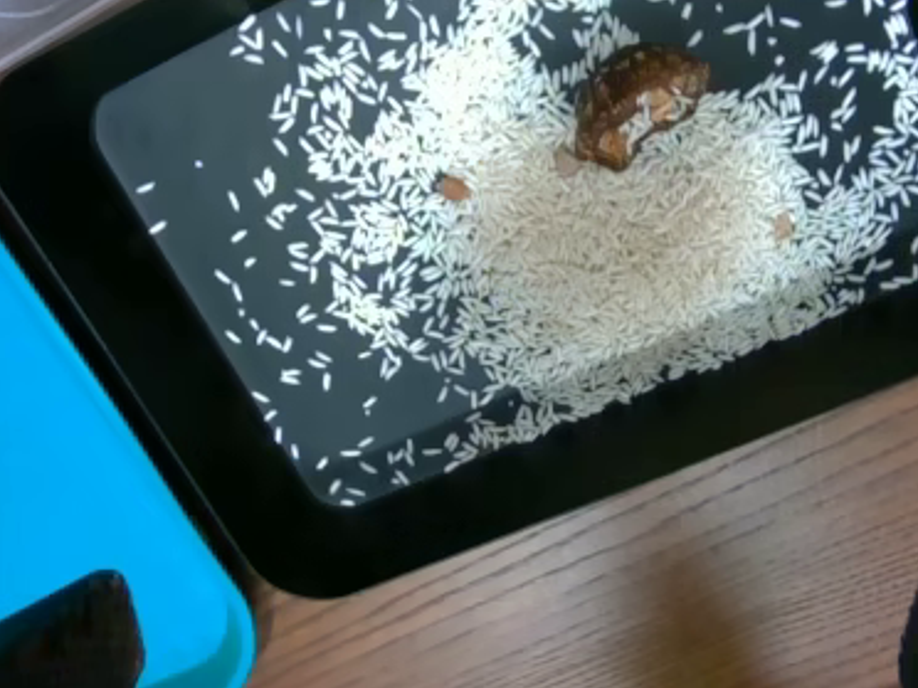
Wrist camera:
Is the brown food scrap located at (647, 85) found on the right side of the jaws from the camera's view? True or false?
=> true
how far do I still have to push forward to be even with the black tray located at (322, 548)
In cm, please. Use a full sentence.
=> The along-axis distance from the fingertips to the black tray located at (322, 548) works out to 15.6cm.
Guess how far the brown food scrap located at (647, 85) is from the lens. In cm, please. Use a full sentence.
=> The z-distance from the camera to the brown food scrap located at (647, 85) is 22.9cm.
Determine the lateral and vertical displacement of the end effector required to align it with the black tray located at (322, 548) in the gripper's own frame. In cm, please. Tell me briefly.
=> Move 7.1cm to the left and 12.1cm down.
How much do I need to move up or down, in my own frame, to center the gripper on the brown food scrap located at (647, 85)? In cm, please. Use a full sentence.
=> The vertical component of the brown food scrap located at (647, 85)'s offset from the gripper axis, in the wrist image, is 3.8cm up.
